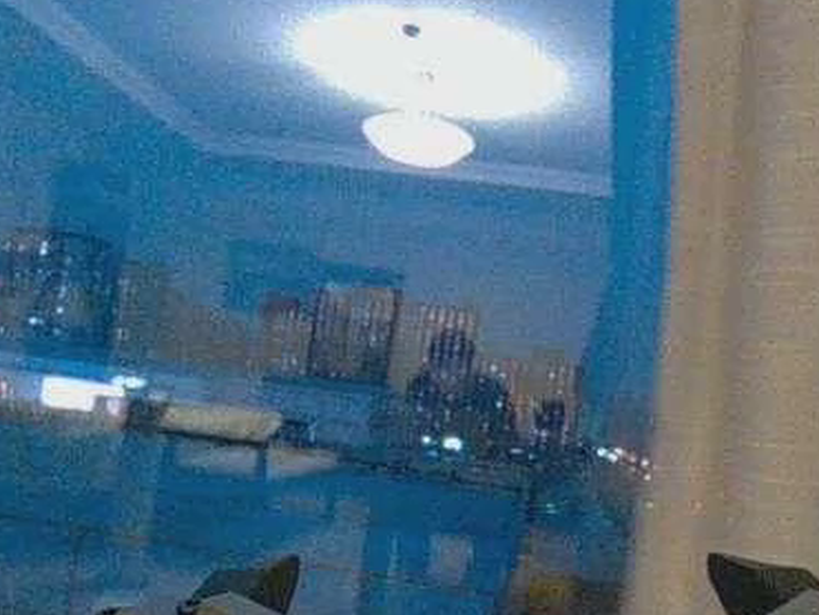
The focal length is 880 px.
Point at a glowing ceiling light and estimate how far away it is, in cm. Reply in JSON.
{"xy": [417, 138], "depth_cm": 55.9}
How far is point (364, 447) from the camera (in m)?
0.555
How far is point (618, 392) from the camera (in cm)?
54.5
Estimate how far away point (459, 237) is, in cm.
55.5
